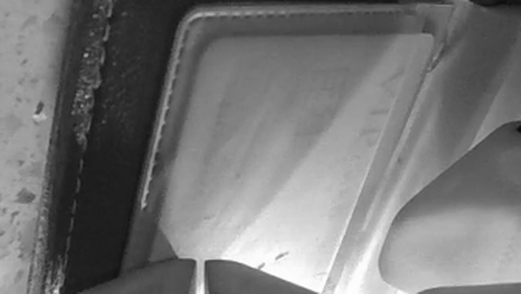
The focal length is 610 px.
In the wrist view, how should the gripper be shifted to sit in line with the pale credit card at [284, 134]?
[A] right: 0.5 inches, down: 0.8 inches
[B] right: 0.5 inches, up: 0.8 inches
B
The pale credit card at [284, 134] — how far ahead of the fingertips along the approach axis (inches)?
0.5 inches
